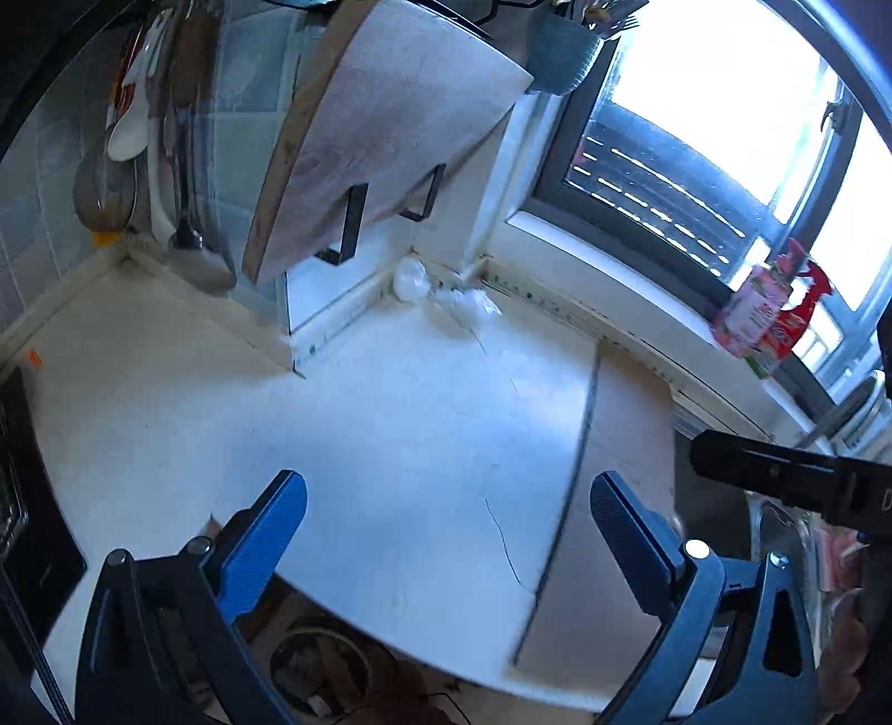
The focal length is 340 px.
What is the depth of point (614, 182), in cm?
54.3
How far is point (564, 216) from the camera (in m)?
0.592
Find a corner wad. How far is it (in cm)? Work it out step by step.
Location: (409, 280)
Endpoints: (402, 259), (417, 302)
Apparent size = sqrt((417 - 402)**2 + (302 - 259)**2) = 46 px
Actual size ~ 6.8 cm
Depth = focal length * actual size / apparent size = 340 * 6.8 / 46 = 50.3 cm
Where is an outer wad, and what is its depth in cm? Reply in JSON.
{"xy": [468, 304], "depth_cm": 49.2}
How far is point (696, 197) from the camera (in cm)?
47.5
